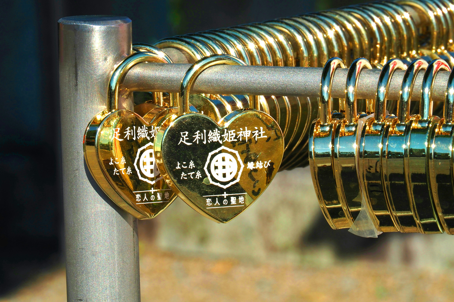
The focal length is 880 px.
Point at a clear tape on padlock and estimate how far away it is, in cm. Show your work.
Location: (364, 213)
Edges: (362, 118), (364, 237)
Span in pixels = √((364 − 362)² + (237 − 118)²) = 119 px
True span ≈ 5.4 cm
Depth = focal length × true span ÷ span in pixels = 880 × 5.4 ÷ 119 = 39.9 cm
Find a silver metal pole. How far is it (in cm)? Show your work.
Location: (269, 80)
Edges: (125, 78), (446, 87)
Span in pixels = √((446 − 125)² + (87 − 78)²) = 321 px
True span ≈ 14.3 cm
Depth = focal length × true span ÷ span in pixels = 880 × 14.3 ÷ 321 = 39.2 cm
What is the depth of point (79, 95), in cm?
42.3
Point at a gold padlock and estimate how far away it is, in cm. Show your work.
Location: (422, 152)
Edges: (421, 230), (431, 61)
Span in pixels = √((431 − 421)² + (230 − 61)²) = 169 px
True span ≈ 7.2 cm
Depth = focal length × true span ÷ span in pixels = 880 × 7.2 ÷ 169 = 37.5 cm
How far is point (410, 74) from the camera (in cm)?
38.4
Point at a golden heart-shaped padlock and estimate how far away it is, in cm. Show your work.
Location: (218, 152)
Edges: (195, 63), (234, 216)
Span in pixels = √((234 − 195)² + (216 − 63)²) = 158 px
True span ≈ 7.3 cm
Depth = focal length × true span ÷ span in pixels = 880 × 7.3 ÷ 158 = 40.7 cm
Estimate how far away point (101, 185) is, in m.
0.428
